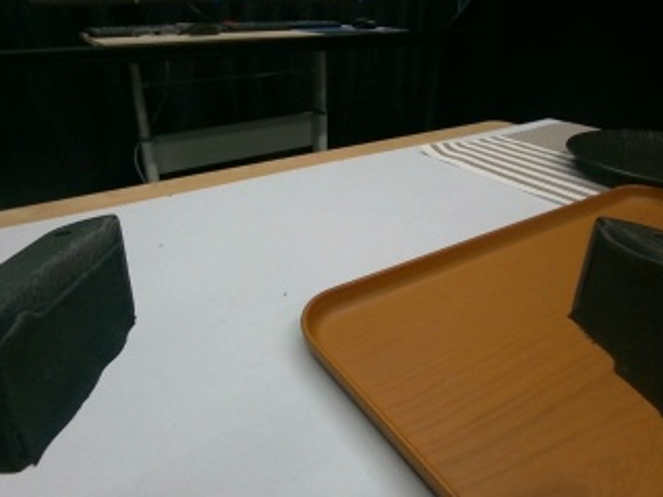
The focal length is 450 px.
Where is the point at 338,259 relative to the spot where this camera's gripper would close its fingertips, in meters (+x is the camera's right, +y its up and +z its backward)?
(-0.002, -0.006, -0.216)

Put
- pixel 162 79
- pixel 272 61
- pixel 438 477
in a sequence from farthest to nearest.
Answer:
pixel 272 61 → pixel 162 79 → pixel 438 477

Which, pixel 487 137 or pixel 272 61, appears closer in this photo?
pixel 487 137

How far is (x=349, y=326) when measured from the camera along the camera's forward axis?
10.09 inches

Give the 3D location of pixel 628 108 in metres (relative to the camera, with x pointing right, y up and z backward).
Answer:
(0.544, 0.256, -0.829)

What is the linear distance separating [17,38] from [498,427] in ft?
6.60

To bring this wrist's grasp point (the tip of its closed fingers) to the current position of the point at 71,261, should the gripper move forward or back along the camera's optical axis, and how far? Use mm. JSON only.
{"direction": "back", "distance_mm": 33}

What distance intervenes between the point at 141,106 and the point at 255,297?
1519mm

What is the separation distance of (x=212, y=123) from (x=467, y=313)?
186.1 cm

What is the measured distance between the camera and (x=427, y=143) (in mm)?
599

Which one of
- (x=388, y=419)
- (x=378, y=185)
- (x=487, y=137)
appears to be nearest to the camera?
(x=388, y=419)

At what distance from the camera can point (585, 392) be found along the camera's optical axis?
21.4 centimetres

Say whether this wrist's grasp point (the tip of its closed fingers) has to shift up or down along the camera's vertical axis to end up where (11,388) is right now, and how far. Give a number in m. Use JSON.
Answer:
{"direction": "down", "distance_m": 0.018}

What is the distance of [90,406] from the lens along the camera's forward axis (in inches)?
8.03

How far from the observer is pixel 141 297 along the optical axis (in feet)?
0.93

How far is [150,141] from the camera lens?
1.63 m

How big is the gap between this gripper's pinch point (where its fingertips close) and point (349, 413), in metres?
0.12

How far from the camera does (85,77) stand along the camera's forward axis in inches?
63.52

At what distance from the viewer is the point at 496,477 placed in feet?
0.57

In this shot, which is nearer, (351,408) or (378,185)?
(351,408)

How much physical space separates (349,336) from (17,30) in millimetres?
1928

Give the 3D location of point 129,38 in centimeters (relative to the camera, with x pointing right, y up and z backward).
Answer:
(-55.7, 57.9, -122.0)

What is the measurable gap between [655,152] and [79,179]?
1.81 m

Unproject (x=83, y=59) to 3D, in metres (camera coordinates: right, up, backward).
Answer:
(-0.567, 0.434, -1.011)

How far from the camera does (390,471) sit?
0.583ft

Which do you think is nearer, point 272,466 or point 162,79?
point 272,466
